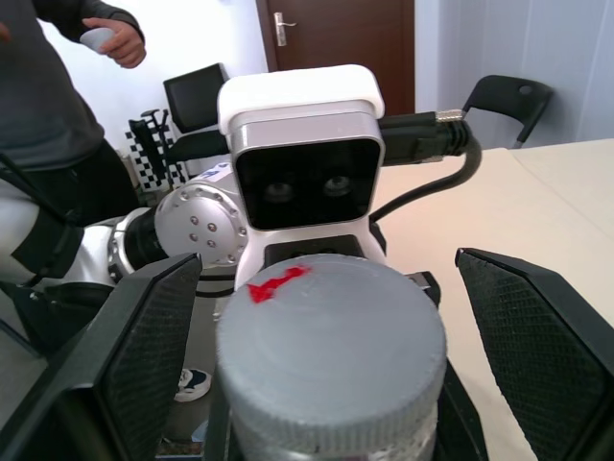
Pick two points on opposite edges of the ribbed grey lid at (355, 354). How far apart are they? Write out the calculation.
Actual size ≈ 3.9 cm
Endpoints: (218, 354), (445, 354)
Size in pixels = 445 - 218 = 227 px
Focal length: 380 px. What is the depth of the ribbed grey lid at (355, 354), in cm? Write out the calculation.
Distance from the camera = focal length · actual size / size in pixels = 380 · 3.9 / 227 = 6.5 cm
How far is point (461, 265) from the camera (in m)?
0.102
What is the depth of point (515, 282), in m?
0.076
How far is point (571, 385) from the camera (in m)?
0.061
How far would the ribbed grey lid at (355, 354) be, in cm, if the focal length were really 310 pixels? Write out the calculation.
Distance from the camera = focal length · actual size / size in pixels = 310 · 3.9 / 227 = 5.3 cm
